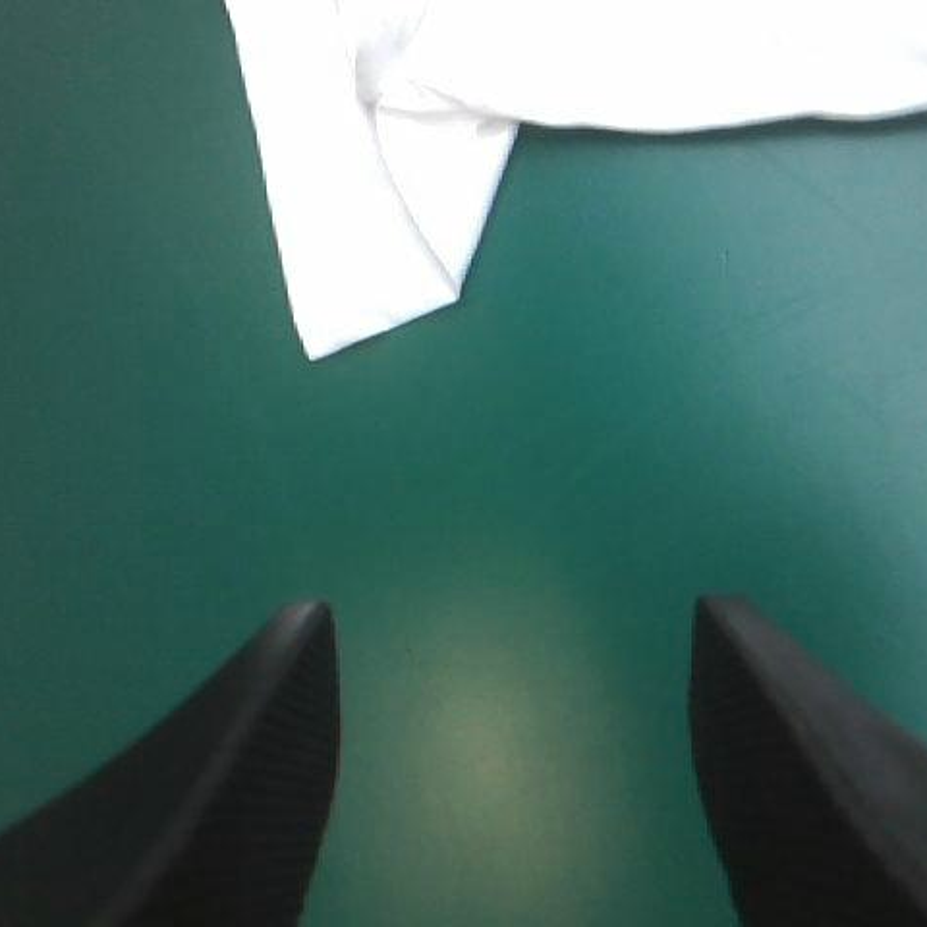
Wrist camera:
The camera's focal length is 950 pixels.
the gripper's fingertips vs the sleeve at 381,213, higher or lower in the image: lower
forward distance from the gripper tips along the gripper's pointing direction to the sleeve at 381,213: 27.4 centimeters
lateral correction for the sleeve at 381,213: left
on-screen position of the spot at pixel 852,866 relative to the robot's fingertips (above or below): below
